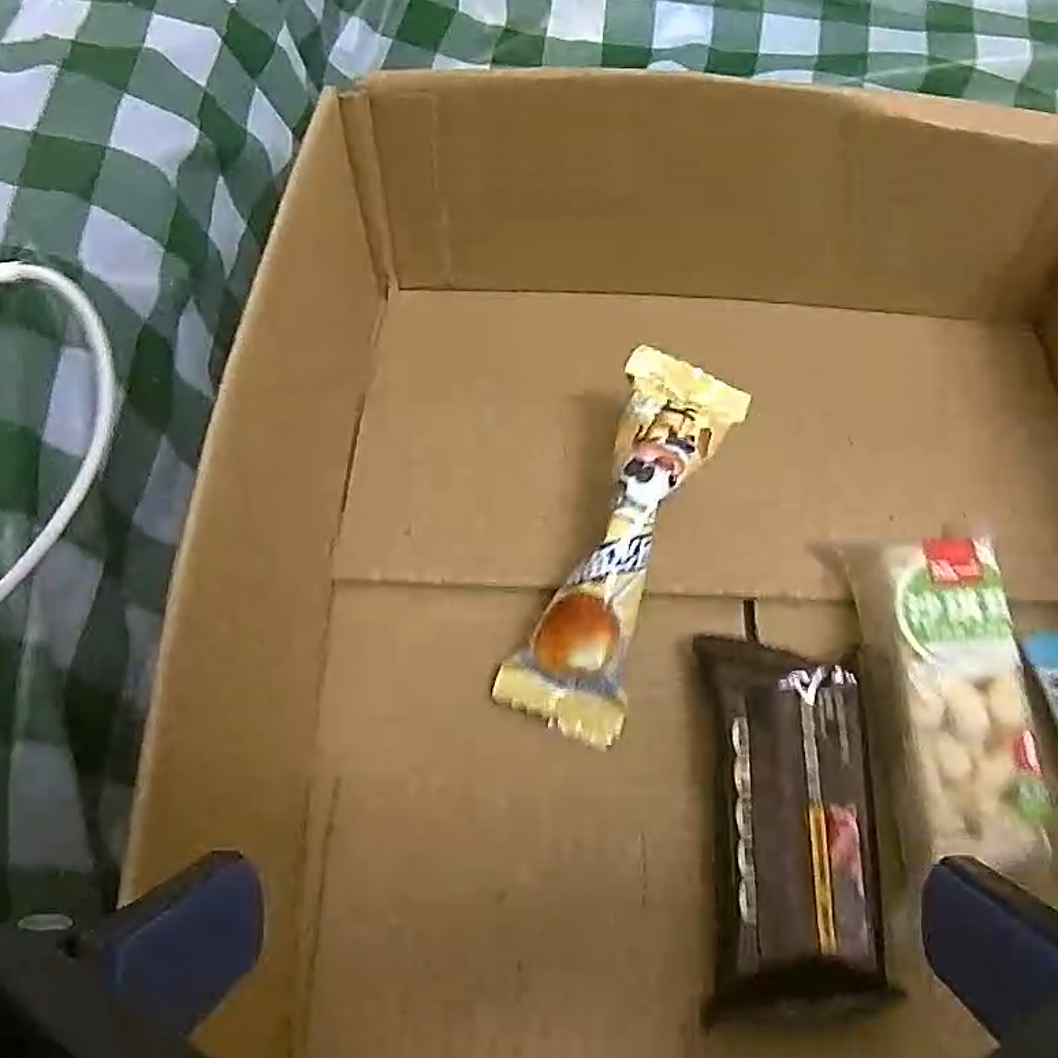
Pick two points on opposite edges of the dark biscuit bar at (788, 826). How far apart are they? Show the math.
True span ≈ 4.5 cm
Edge pixels: (713, 829), (877, 823)
Span in pixels = √((877 − 713)² + (829 − 823)²) = 164 px
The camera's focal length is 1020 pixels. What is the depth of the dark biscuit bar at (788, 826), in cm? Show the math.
Depth = focal length × true span ÷ span in pixels = 1020 × 4.5 ÷ 164 = 28.0 cm
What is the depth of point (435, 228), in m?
0.344
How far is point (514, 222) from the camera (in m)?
0.343
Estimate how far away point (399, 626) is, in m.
0.309
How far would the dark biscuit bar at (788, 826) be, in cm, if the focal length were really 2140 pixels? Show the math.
Depth = focal length × true span ÷ span in pixels = 2140 × 4.5 ÷ 164 = 58.7 cm
